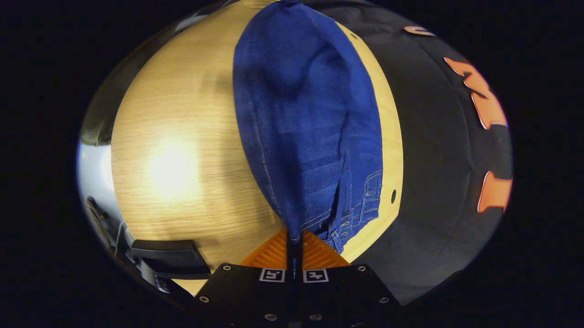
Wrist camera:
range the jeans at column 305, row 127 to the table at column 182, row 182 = 13.6cm
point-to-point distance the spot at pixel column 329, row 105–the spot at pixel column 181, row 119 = 17.1cm
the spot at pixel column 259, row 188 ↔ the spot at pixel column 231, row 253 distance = 8.4cm
